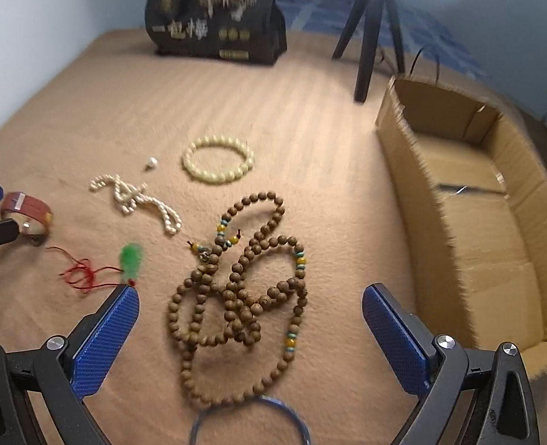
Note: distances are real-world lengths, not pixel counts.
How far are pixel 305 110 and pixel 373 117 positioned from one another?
0.079m

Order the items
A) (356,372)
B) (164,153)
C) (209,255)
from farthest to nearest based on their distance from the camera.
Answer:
(164,153) → (209,255) → (356,372)

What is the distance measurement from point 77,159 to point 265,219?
0.710ft

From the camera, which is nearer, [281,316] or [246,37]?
[281,316]

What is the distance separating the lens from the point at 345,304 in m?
0.162

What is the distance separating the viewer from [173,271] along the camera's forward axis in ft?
0.556

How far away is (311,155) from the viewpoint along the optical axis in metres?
0.230

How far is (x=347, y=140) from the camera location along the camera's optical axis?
0.244 metres

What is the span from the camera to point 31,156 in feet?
0.754

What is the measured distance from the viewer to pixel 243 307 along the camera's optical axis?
15.3cm

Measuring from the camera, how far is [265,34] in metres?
0.289

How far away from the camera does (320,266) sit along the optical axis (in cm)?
17.5

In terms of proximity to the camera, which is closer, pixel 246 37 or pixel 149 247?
pixel 149 247

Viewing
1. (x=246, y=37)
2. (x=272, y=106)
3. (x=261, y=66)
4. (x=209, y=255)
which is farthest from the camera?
(x=261, y=66)

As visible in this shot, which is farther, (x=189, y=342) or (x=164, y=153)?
(x=164, y=153)

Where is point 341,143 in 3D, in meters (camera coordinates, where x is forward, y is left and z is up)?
(0.241, -0.066, 0.074)

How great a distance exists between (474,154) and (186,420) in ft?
1.187

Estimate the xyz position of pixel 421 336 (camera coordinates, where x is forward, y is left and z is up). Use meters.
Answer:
(0.073, -0.050, -0.038)

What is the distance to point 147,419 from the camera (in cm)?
11.6

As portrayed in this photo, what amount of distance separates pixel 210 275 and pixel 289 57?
0.342 m

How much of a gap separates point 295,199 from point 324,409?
0.150m

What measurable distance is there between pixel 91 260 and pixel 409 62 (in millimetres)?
552

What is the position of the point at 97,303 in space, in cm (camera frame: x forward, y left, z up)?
(15.3, 12.3, -6.0)
